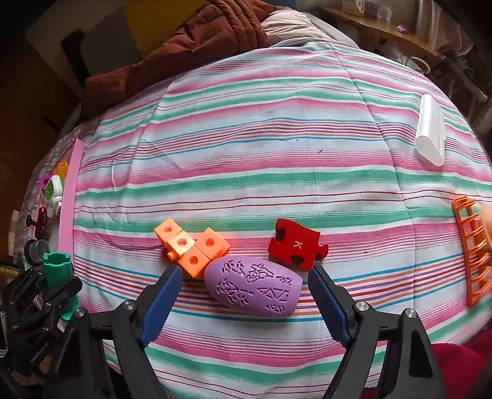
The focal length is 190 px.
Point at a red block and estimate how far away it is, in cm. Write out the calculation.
Position in the image: (294, 244)
Endpoints: (290, 265), (306, 227)
Size in pixels = √((306 - 290)² + (265 - 227)²) = 41 px
True size ≈ 3.1 cm
Distance = focal length · true size / size in pixels = 190 · 3.1 / 41 = 14.4 cm
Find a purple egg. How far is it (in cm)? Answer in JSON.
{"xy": [251, 286], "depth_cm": 12.1}
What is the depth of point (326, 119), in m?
0.19
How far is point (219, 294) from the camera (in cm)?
12.6
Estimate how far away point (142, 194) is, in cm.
20.5
